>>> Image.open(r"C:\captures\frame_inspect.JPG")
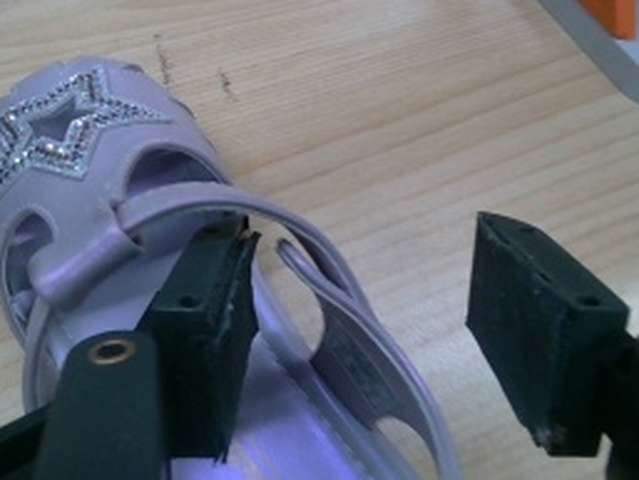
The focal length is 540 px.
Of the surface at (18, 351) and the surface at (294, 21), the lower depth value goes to the surface at (18, 351).
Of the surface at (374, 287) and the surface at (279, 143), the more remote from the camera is the surface at (279, 143).
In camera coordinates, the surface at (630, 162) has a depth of 17.3 centimeters.
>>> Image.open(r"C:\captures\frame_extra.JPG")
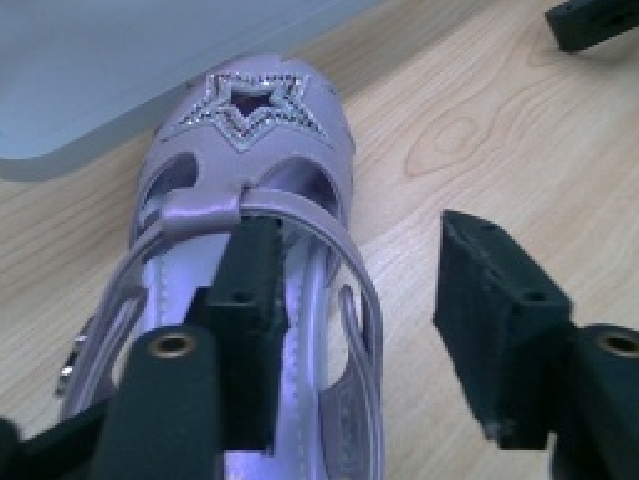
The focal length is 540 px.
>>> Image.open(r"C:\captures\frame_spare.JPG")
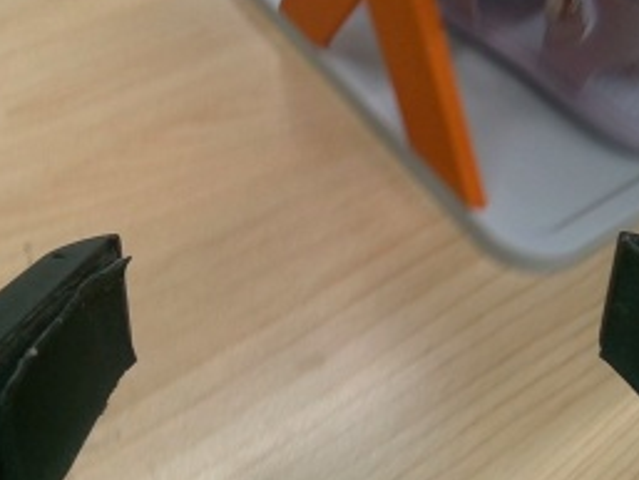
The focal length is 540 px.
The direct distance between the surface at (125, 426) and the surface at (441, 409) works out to 9.9 centimeters.
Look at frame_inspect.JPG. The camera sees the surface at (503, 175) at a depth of 17.3 centimeters.
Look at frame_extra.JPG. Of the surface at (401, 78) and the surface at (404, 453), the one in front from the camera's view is the surface at (404, 453).
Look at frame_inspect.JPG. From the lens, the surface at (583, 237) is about 16.1 centimeters away.
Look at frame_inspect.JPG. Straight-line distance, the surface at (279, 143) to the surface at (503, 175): 7.4 centimeters.
